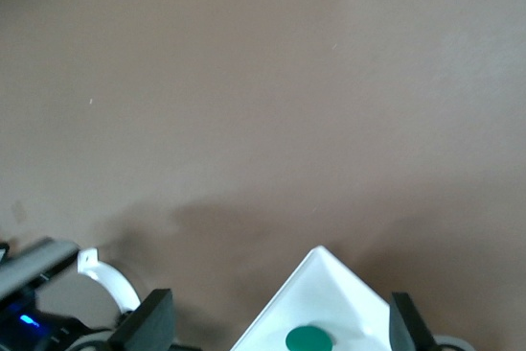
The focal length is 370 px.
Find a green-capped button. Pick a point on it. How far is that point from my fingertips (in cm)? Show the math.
Where the fingertips would meet: at (284, 301), depth ≈ 16.4 cm
Green-capped button: at (309, 342), depth ≈ 31.0 cm
Forward = object depth - fingertip depth = 31.0 - 16.4 = 14.6 cm
Right of the fingertips ≈ 1.2 cm
Down from the fingertips ≈ 8.9 cm
Straight-line distance = sqrt(forward^2 + right^2 + down^2) = sqrt(14.6^2 + 1.2^2 + 8.9^2) = 17.1 cm
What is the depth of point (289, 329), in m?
0.33
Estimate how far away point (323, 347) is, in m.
0.31
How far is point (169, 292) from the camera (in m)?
0.15
